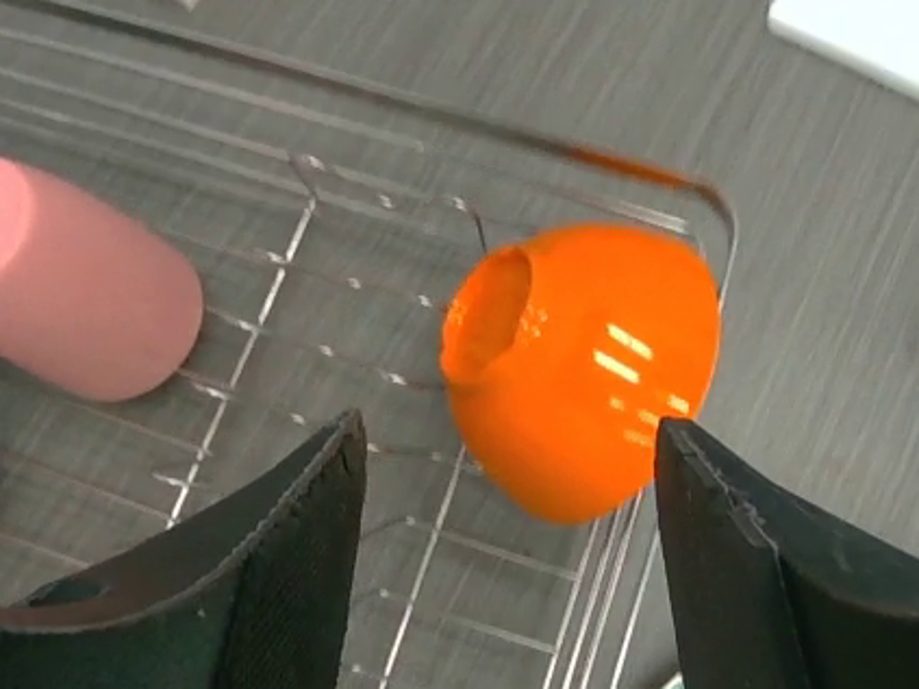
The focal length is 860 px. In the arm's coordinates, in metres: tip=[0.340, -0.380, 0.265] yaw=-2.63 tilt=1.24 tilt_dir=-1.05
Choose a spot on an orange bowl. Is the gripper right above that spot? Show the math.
Orange bowl: at (583, 331)
Going straight down, the gripper lands at: (546, 562)
Error right in the image ≈ 0.015 m
Error up in the image ≈ 0.059 m
Image right, in the arm's axes = (cos(yaw), sin(yaw)) = (cos(-2.63), sin(-2.63)) = (-0.872, -0.490)
Image up, in the arm's axes = (-sin(yaw), cos(yaw)) = (0.490, -0.872)
Move = error right · image right + error up · image up = 0.015 · (-0.872, -0.490) + 0.059 · (0.490, -0.872) = (0.016, -0.059) m
Target = tip + move = (0.340, -0.380) + (0.016, -0.059) = (0.356, -0.439) m
Distance to move = √(0.016² + (-0.059)²) = 0.061 m
Lined up (within 0.02 m)? 0.061 ≥ 0.02, so no
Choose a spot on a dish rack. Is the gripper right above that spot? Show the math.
Dish rack: at (331, 201)
Going straight down, the gripper lands at: (546, 562)
Error right in the image ≈ -0.108 m
Error up in the image ≈ 0.178 m
Image right, in the arm's axes = (cos(yaw), sin(yaw)) = (cos(-2.63), sin(-2.63)) = (-0.872, -0.490)
Image up, in the arm's axes = (-sin(yaw), cos(yaw)) = (0.490, -0.872)
Move = error right · image right + error up · image up = -0.108 · (-0.872, -0.490) + 0.178 · (0.490, -0.872) = (0.181, -0.102) m
Target = tip + move = (0.340, -0.380) + (0.181, -0.102) = (0.521, -0.482) m
Distance to move = √(0.181² + (-0.102)²) = 0.208 m
Lined up (within 0.02 m)? 0.208 ≥ 0.02, so no
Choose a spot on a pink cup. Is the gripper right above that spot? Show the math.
Pink cup: at (61, 283)
Going straight down, the gripper lands at: (546, 562)
Error right in the image ≈ -0.171 m
Error up in the image ≈ 0.087 m
Image right, in the arm's axes = (cos(yaw), sin(yaw)) = (cos(-2.63), sin(-2.63)) = (-0.872, -0.490)
Image up, in the arm's axes = (-sin(yaw), cos(yaw)) = (0.490, -0.872)
Move = error right · image right + error up · image up = -0.171 · (-0.872, -0.490) + 0.087 · (0.490, -0.872) = (0.192, 0.008) m
Target = tip + move = (0.340, -0.380) + (0.192, 0.008) = (0.532, -0.372) m
Distance to move = √(0.192² + 0.008²) = 0.192 m
Lined up (within 0.02 m)? 0.192 ≥ 0.02, so no
